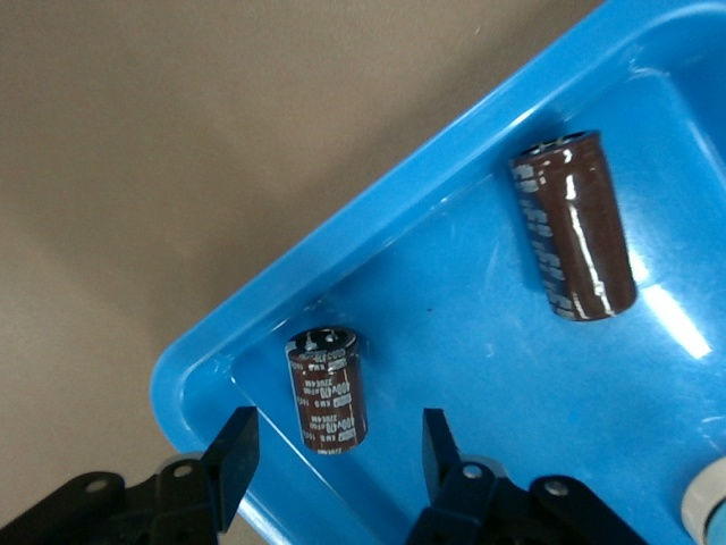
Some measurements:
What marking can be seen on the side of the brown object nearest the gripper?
It has rows of pale printed letters and numbers.
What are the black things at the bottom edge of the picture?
Gripper fingers
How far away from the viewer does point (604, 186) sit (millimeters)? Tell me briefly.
About 143 mm.
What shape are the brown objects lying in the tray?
They are cylinders.
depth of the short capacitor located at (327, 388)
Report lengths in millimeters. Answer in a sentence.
The camera is 173 mm from the short capacitor located at (327, 388).
